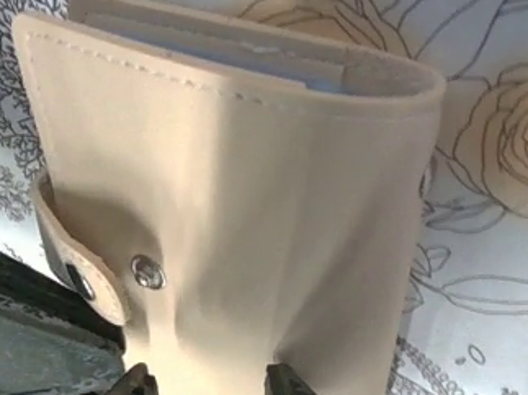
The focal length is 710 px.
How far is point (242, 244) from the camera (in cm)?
13.1
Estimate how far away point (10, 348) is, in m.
0.14
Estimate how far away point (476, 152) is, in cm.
11.5
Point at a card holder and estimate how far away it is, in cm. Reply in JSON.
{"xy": [250, 186], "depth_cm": 12.1}
